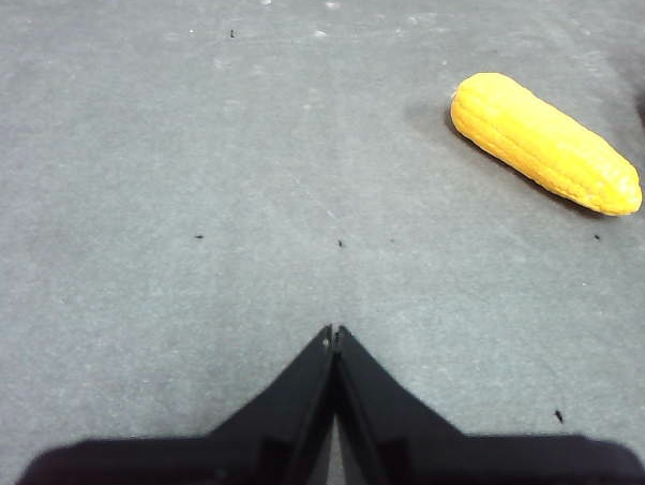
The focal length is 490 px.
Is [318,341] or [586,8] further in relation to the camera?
[586,8]

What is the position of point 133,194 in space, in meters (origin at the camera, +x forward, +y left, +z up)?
(0.267, 0.102, 0.026)

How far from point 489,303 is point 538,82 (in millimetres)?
252

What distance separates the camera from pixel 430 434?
7.8 centimetres

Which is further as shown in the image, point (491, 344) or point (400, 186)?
point (400, 186)

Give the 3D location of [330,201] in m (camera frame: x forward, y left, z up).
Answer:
(0.276, -0.005, 0.023)

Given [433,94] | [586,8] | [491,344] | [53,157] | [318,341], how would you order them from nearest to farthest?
[318,341] < [491,344] < [53,157] < [433,94] < [586,8]

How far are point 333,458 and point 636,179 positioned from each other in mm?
224

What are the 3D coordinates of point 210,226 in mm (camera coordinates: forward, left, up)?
(254, 58, 8)

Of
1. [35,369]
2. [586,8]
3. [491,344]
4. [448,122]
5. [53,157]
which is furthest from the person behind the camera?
[586,8]

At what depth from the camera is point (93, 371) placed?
0.637 ft

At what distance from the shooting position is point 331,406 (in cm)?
11.6

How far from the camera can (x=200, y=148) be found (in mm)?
300

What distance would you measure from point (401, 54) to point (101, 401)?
1.152 feet

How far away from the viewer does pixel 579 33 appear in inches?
18.89

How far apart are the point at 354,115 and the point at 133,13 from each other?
232 mm

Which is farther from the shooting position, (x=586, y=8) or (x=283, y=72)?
(x=586, y=8)

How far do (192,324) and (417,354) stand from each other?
9.8cm

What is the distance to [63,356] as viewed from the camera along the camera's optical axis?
198mm

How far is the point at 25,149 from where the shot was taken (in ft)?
0.941

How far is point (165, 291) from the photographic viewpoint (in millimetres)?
224

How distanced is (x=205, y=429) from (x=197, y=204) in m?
0.126

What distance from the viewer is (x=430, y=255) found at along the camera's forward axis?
0.826ft
